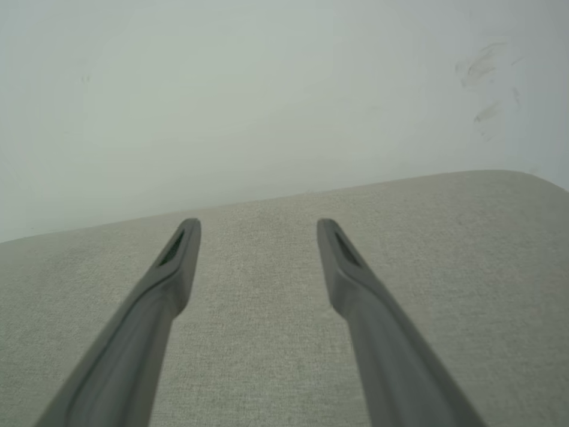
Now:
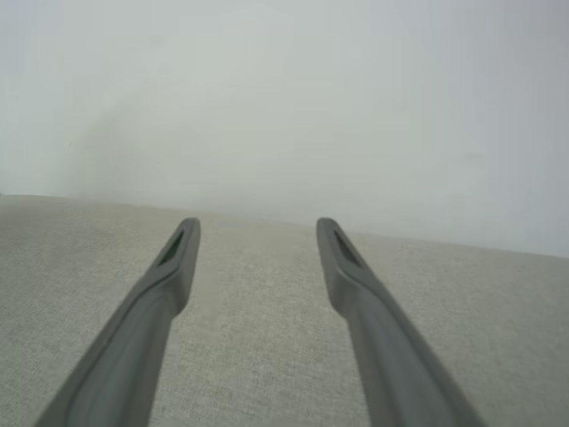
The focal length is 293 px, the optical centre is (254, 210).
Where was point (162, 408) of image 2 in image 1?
hidden
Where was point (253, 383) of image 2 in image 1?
[211, 314]
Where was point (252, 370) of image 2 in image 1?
[209, 307]
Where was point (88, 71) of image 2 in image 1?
[30, 117]
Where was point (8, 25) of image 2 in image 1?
out of view
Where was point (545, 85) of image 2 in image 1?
[411, 37]
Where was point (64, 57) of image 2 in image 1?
[4, 110]
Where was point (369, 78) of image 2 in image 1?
[271, 66]
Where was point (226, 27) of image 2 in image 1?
[141, 51]
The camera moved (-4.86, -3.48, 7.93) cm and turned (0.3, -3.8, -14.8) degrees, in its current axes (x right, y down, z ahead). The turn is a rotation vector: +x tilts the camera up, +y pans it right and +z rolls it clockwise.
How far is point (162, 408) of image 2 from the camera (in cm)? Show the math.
In image 1: hidden, so can't triangulate
Estimated depth ≈ 20.0 cm
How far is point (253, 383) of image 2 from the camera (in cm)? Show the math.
In image 1: (211, 314)
Lens distortion: small
Without the rotation = (211, 314) rotated by (-0.3, 3.8, 14.8) degrees = (205, 303)
Parallax in y = 303 - 383 = -80 px
Pixels from centre = 303 - 210 = 93 px
Depth = (focal length * move down - pixels from centre * move ahead) / parallax = (293 * (-3.48) - 93 * 7.93) / (-80) = (-1019.64 - 737.49) / (-80) = -1757.13 / (-80) = 22.0 cm
